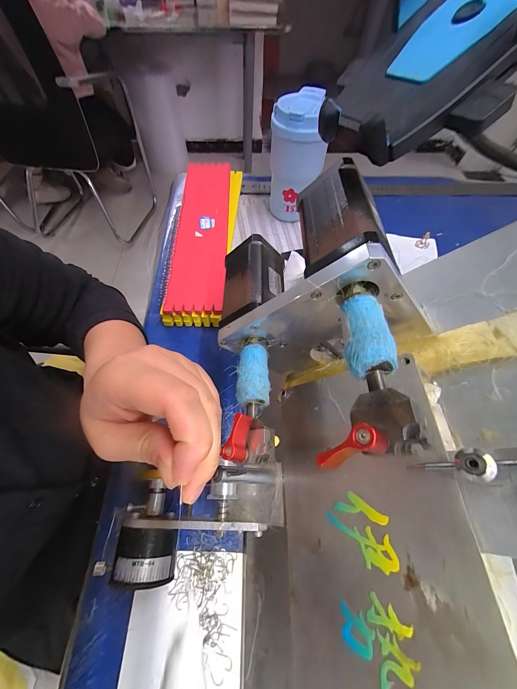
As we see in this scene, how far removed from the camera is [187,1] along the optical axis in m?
0.97

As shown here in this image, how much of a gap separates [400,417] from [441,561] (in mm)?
76

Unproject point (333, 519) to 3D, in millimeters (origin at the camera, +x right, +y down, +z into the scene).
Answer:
(44, 103, 150)

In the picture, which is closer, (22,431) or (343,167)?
(343,167)

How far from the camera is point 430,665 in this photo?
0.10 m

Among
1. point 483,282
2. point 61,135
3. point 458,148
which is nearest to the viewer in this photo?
point 483,282

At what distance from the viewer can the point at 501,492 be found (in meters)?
0.11

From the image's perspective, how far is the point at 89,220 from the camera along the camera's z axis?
1.37 metres

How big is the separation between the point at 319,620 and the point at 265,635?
9.4 cm

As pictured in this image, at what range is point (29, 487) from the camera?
20.1 centimetres

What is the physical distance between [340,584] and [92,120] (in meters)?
1.81

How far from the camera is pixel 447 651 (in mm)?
104

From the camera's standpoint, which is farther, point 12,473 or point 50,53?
point 50,53

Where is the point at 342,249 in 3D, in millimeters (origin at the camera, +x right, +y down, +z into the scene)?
(42, -48, 130)

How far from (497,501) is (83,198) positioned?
6.342ft

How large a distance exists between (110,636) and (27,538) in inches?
4.12

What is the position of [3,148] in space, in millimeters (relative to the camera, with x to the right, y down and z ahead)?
(-1015, -781, 972)

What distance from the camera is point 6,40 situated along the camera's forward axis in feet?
3.07

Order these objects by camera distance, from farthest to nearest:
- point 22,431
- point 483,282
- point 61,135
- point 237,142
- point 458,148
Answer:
1. point 458,148
2. point 237,142
3. point 61,135
4. point 22,431
5. point 483,282

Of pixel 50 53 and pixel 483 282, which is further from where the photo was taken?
pixel 50 53

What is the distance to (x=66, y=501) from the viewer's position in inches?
9.33

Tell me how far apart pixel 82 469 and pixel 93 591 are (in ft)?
0.35

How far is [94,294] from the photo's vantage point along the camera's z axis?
284 mm
